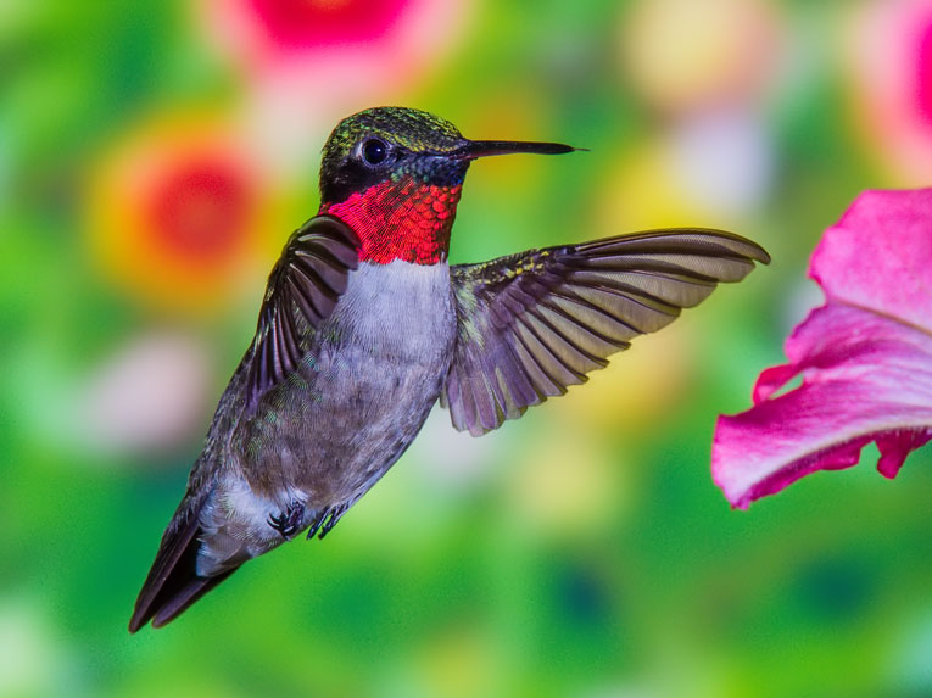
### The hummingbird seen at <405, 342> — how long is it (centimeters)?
around 8 cm

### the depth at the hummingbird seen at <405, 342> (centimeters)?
Its depth is about 21 cm.

